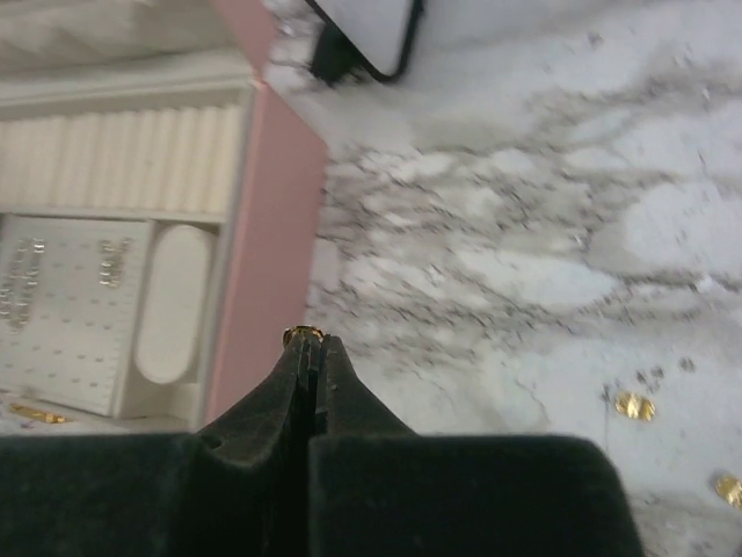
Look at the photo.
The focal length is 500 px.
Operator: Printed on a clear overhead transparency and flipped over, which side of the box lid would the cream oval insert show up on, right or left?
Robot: left
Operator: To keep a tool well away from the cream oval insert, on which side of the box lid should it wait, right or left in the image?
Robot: left
